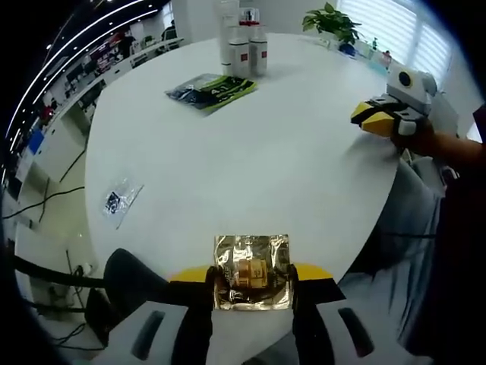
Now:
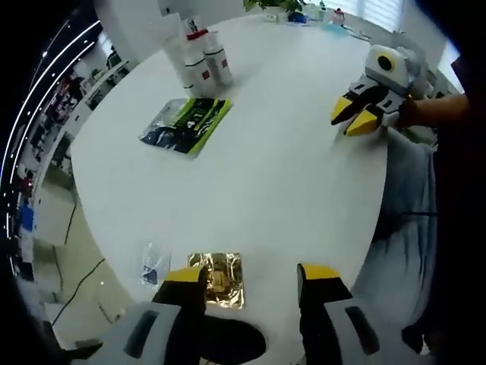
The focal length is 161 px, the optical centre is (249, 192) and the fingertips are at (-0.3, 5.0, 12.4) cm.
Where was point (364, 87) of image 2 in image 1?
[384, 101]
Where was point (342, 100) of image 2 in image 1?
[364, 104]
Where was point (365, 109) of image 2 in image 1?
[383, 111]
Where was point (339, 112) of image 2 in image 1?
[359, 112]
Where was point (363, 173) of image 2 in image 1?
[369, 183]
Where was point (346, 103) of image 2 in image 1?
[367, 106]
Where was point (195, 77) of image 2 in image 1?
[234, 56]
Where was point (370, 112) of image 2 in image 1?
[388, 114]
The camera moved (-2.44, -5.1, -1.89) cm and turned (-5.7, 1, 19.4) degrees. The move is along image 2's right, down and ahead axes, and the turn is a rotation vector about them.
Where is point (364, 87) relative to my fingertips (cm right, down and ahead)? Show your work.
Match in image 1: (384, 101)
Lens distortion: too large to triangulate
Depth by eye ≈ 14.4 cm
Right of the camera ≈ 15.9 cm
Down from the camera ≈ -14.5 cm
Offset = (right, down, depth) - fingertips = (15.9, -14.5, 14.4) - (-0.3, 5.0, 12.4) = (16.2, -19.5, 2.0) cm
Between the fingers? no
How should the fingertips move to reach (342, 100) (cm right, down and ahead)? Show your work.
Match in image 1: (364, 104)
Lens distortion: too large to triangulate
Depth by eye ≈ 15.9 cm
Right of the camera ≈ 12.2 cm
Down from the camera ≈ -12.0 cm
Offset = (right, down, depth) - fingertips = (12.2, -12.0, 15.9) - (-0.3, 5.0, 12.4) = (12.5, -17.0, 3.5) cm
Between the fingers? no
